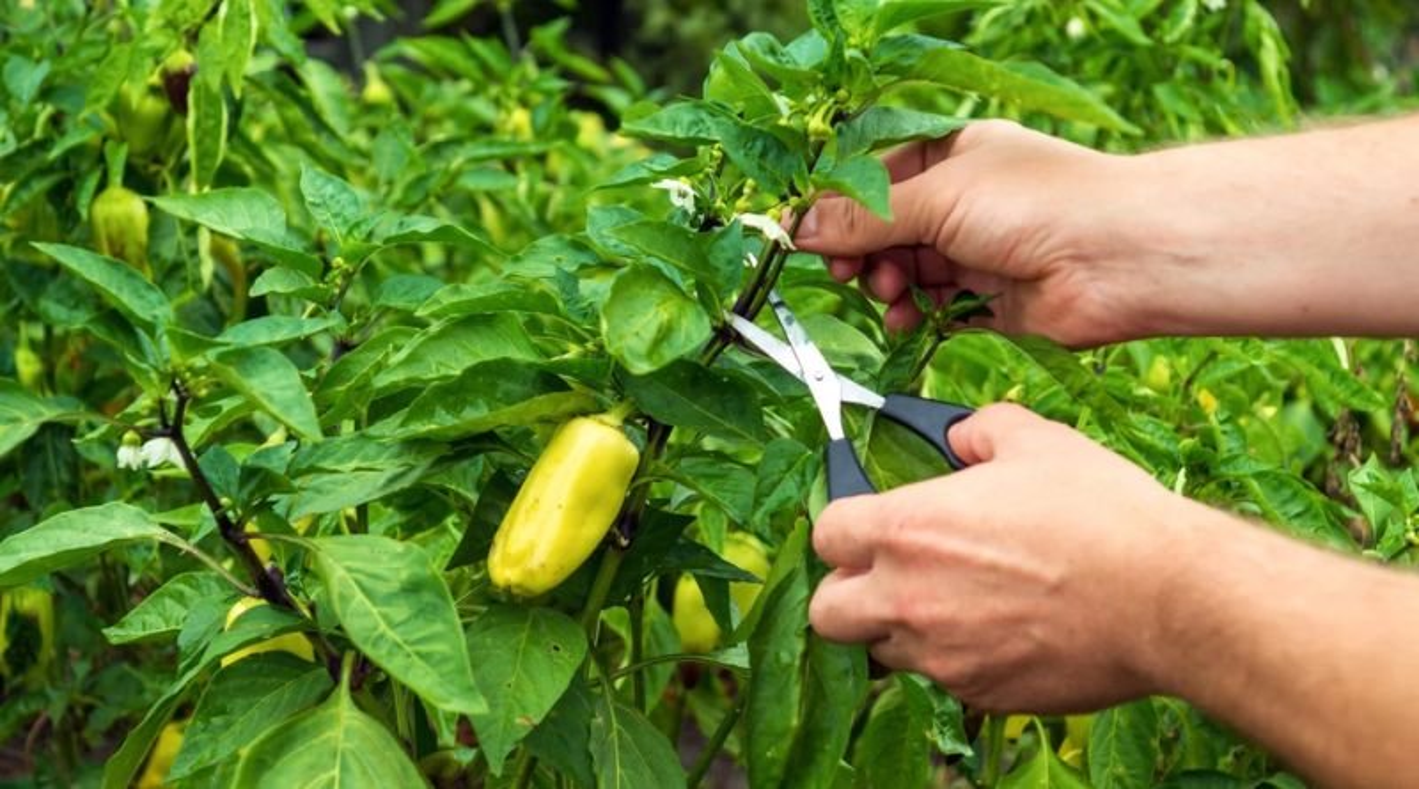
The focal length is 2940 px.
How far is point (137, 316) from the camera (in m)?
1.012
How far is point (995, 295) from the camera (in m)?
1.101
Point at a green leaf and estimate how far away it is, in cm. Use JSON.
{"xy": [1017, 87], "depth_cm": 99.2}
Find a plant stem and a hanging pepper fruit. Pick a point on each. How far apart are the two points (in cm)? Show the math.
Plant stem: at (220, 511), depth ≈ 101.4 cm
Hanging pepper fruit: at (563, 506), depth ≈ 98.9 cm
Difference in the image plane ≈ 12.0 cm
Depth difference = 101.4 - 98.9 = 2.5 cm
Distance = √(difference in the image plane² + depth difference²) = √(12.0² + 2.5²) = 12.3 cm
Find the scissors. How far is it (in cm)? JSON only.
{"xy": [846, 392], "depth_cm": 103.4}
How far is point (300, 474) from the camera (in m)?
1.018
